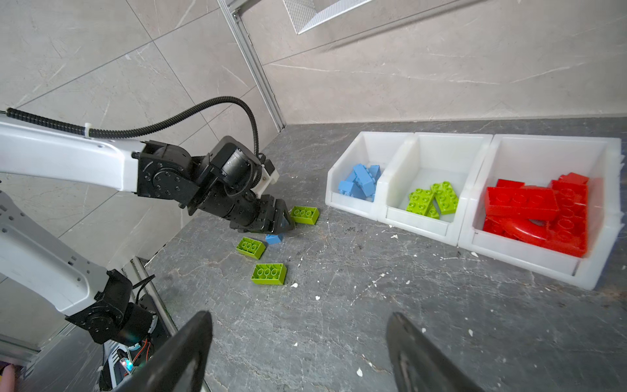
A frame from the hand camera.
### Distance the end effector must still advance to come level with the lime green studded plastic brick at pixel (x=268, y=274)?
24.9 cm.

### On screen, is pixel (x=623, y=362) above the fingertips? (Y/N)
N.

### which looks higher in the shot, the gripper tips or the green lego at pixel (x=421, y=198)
The green lego at pixel (x=421, y=198).

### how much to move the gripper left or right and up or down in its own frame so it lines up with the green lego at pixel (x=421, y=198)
Right 21.6 cm / down 8.9 cm.

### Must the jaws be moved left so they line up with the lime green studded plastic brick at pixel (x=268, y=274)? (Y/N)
Y.

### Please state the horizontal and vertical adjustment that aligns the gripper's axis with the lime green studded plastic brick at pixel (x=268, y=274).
Left 5.9 cm / down 22.5 cm.

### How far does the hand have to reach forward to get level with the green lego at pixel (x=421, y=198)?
27.9 cm.

